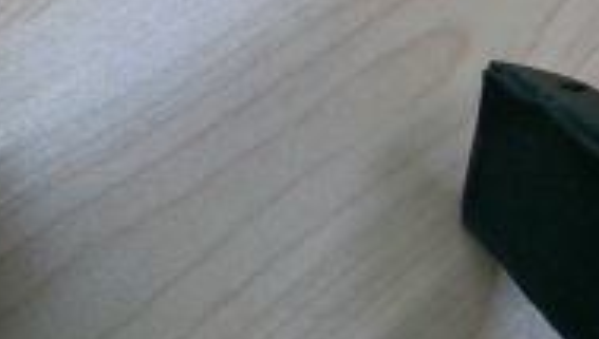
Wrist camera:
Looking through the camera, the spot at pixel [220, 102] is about four inches away.
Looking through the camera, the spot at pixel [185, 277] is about four inches away.
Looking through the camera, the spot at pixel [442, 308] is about four inches away.
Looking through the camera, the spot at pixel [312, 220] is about four inches away.
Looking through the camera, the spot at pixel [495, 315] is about four inches away.
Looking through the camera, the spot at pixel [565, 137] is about three inches away.
